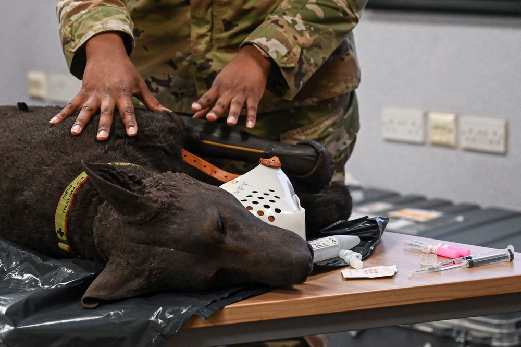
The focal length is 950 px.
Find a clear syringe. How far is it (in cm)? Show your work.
Pixel: (470, 260)
Edges: (409, 273), (513, 252)
Size in the image = sqrt((513 - 409)**2 + (273 - 252)**2) = 106 px
Physical size ~ 12.7 cm
Distance = focal length * physical size / size in the image = 950 * 12.7 / 106 = 113.8 cm
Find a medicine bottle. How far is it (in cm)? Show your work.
Pixel: (332, 246)
Edges: (313, 251), (359, 238)
Size in the image = sqrt((359 - 313)**2 + (251 - 238)**2) = 48 px
Physical size ~ 5.8 cm
Distance = focal length * physical size / size in the image = 950 * 5.8 / 48 = 114.8 cm
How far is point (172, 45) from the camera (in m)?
1.387
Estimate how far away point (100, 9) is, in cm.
128.6
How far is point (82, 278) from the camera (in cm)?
108.6
